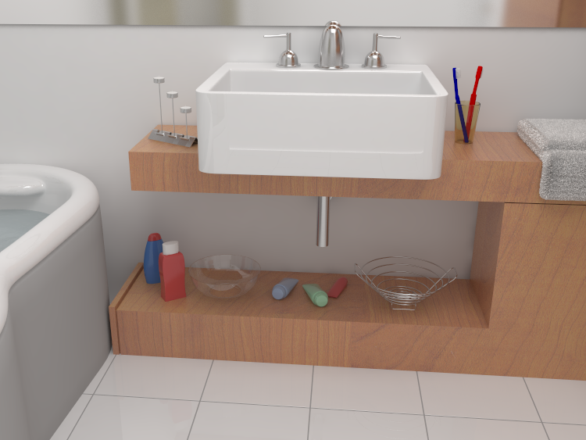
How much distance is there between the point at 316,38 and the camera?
2254mm

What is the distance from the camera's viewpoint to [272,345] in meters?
2.26

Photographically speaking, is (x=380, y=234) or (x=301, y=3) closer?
(x=301, y=3)

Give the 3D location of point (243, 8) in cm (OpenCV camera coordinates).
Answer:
(-16, -68, 223)

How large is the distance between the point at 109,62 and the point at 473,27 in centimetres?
120

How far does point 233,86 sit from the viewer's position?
2.19 meters

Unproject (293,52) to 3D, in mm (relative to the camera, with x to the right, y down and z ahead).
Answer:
(1, -528, 2195)

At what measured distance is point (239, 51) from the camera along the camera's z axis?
228 cm

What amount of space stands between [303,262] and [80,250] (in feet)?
2.78

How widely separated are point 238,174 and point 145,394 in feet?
2.40

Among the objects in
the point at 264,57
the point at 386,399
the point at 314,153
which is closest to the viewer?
the point at 314,153

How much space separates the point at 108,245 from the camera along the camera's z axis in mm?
2571

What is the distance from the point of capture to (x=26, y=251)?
174cm

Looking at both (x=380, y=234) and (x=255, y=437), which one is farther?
(x=380, y=234)

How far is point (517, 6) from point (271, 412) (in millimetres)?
1444

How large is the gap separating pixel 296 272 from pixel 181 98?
29.5 inches

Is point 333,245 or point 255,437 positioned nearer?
point 255,437

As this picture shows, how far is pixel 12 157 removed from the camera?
247cm

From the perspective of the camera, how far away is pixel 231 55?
7.52 ft

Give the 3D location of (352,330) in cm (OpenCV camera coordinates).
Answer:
(19, 35, 222)

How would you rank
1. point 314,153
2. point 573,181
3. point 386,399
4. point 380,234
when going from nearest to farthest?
point 314,153
point 573,181
point 386,399
point 380,234

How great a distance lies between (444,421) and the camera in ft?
6.60

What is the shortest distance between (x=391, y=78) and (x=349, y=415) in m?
1.02
